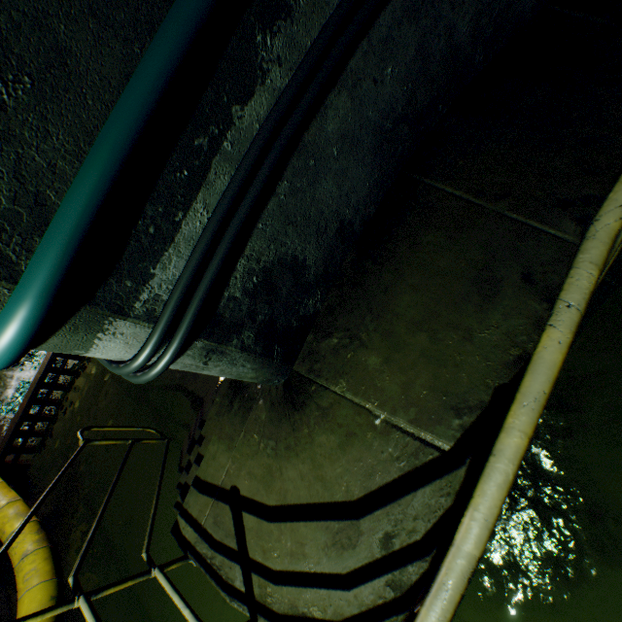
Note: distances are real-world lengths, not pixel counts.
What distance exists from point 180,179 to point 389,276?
1.44m

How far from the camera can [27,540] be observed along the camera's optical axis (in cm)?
430

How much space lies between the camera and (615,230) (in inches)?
23.2

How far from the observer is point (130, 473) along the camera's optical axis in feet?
14.8

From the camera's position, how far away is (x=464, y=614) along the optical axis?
217cm

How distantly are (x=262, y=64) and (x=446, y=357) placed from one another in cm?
175

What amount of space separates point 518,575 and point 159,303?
112 inches

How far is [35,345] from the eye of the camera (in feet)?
3.84

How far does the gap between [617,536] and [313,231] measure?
2.68 metres

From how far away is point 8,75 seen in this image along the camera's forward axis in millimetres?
855

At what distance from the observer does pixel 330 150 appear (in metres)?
1.87

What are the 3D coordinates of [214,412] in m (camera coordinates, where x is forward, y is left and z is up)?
(3.12, 0.97, -1.02)

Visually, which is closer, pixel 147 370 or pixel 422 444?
pixel 147 370

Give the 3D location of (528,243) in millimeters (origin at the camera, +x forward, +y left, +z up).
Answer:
(1784, -1246, 388)

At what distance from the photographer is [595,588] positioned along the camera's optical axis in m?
1.90

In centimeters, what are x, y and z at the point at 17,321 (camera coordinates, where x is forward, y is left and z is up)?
(97, 91, -3)

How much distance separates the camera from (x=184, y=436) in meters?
3.94

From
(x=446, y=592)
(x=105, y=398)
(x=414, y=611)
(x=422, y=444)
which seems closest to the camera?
(x=446, y=592)

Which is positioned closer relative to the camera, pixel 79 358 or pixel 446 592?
pixel 446 592

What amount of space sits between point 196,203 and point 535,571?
305 cm

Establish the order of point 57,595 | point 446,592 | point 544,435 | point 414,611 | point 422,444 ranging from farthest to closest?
point 57,595, point 544,435, point 422,444, point 414,611, point 446,592

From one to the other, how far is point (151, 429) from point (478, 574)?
12.4 ft
